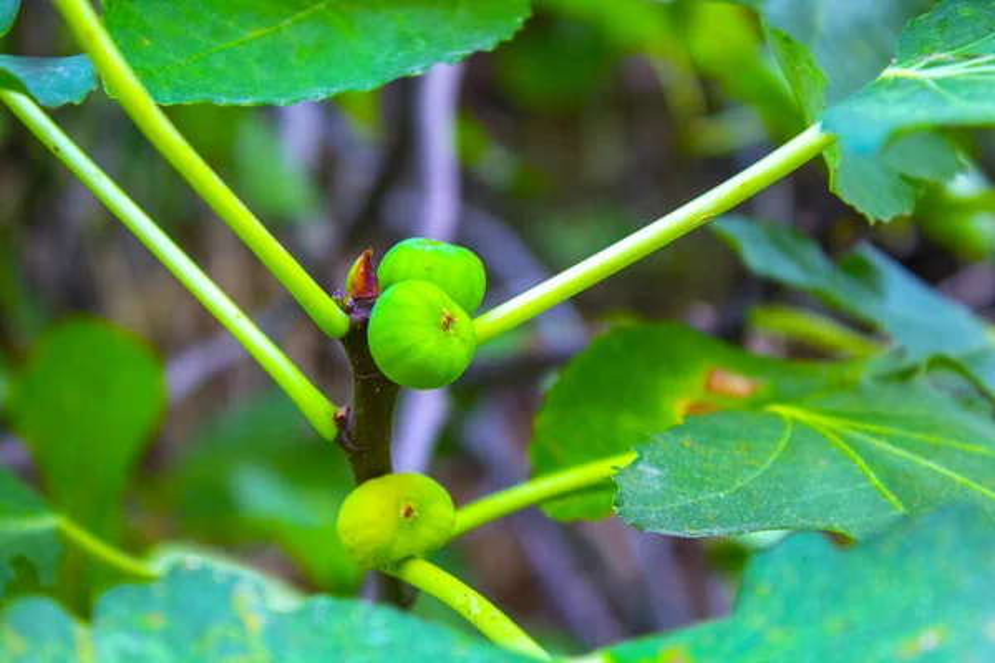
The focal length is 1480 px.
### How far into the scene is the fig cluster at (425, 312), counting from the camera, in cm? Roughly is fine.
22 cm

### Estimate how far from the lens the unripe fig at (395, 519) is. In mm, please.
236 mm

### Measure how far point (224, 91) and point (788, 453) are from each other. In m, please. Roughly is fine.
0.11 m

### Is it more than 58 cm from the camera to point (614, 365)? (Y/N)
N

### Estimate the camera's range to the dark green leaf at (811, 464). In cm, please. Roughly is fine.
25 cm

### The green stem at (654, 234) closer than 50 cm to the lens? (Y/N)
Y

